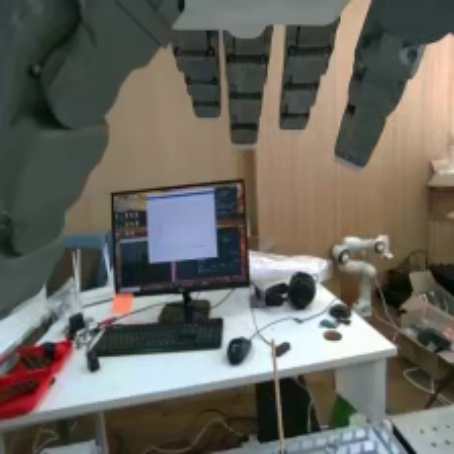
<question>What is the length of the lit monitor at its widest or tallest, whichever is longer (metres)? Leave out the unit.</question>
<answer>0.521</answer>
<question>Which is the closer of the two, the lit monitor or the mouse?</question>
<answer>mouse</answer>
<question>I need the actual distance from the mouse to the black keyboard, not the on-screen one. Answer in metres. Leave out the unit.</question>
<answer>0.300</answer>
